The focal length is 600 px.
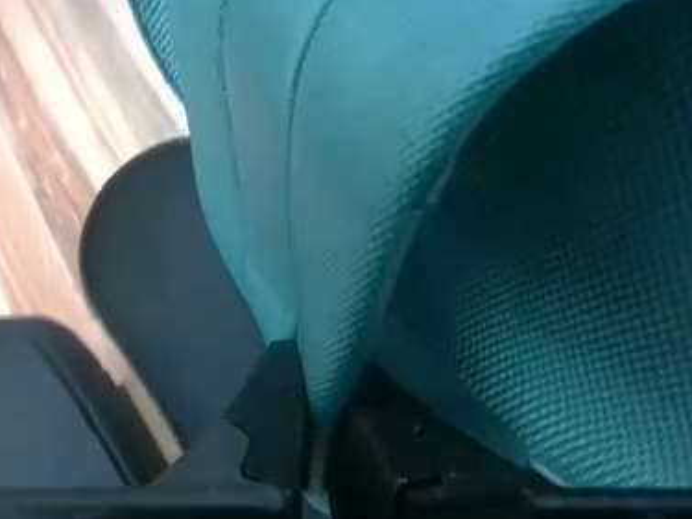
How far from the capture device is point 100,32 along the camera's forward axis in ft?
0.95

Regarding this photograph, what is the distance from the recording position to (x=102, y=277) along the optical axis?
17.7 cm

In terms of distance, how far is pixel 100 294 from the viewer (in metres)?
0.18

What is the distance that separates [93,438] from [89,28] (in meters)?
0.22

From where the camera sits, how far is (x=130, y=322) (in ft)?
0.57

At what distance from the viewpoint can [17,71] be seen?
0.999 feet

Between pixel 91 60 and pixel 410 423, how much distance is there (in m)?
0.28

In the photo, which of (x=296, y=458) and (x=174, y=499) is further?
(x=296, y=458)

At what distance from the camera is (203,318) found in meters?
0.17

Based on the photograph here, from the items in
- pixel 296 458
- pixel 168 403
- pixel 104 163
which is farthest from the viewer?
pixel 104 163

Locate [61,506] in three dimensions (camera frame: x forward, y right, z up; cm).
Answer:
(3.3, -1.7, -1.5)

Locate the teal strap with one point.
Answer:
(491, 165)

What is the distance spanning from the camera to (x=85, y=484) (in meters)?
0.17

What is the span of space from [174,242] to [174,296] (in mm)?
16

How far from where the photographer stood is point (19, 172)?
296 mm

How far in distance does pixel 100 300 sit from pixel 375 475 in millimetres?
135

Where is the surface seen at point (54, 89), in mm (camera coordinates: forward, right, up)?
(296, -153, 90)

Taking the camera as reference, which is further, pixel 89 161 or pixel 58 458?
pixel 89 161
